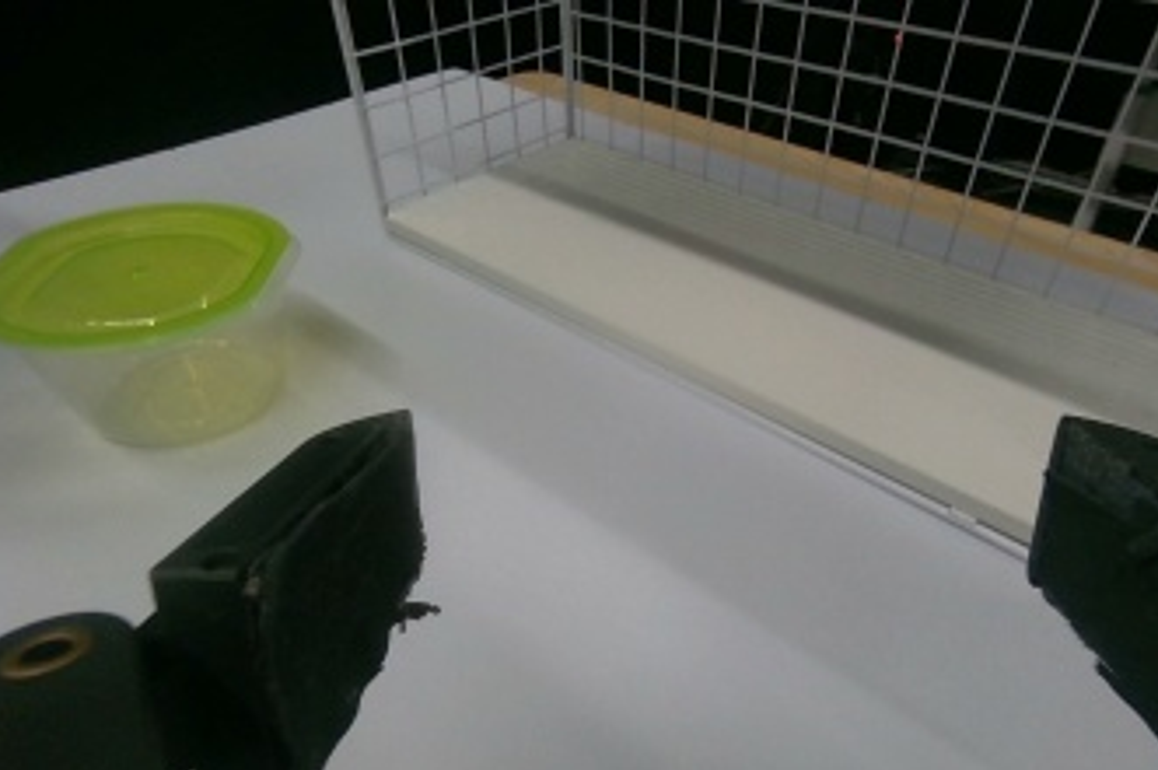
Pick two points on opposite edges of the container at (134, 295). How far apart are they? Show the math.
Physical size ≈ 9.2 cm
Edges: (118, 211), (118, 442)
Size in pixels = 442 - 211 = 231 px
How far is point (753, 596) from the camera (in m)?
0.254
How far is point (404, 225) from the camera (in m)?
0.414
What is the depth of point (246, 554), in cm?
6.6
